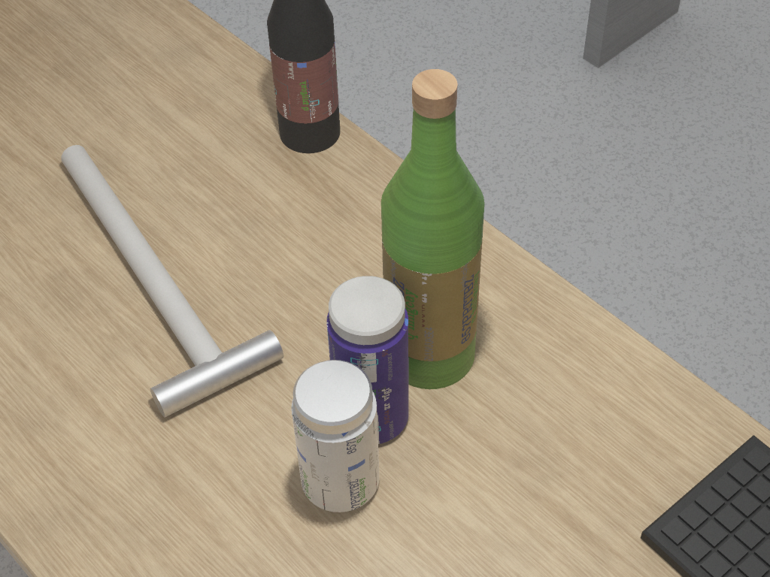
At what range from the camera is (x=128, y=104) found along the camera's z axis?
1264 millimetres

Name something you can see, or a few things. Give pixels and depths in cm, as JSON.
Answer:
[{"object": "bottle", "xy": [435, 238], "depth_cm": 89.2}]

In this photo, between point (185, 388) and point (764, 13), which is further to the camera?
point (764, 13)

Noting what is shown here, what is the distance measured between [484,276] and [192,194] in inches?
11.41

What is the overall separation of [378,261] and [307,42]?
20.5cm

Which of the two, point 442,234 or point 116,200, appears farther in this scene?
point 116,200

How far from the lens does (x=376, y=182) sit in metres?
1.189

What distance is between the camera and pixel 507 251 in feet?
3.712

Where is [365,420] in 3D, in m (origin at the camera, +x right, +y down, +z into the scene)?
(-0.014, 0.094, 0.890)

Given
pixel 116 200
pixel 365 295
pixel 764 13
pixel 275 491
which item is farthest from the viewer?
pixel 764 13

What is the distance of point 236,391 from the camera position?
1040 mm

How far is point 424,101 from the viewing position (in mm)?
822

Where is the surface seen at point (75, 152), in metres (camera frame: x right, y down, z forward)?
(-0.293, -0.129, 1.185)

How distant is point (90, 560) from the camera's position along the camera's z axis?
94.5 centimetres

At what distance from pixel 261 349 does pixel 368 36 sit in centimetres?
148.2

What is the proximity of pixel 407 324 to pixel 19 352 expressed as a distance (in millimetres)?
363

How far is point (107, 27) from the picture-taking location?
1.340 meters

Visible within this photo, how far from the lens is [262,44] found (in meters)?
2.405
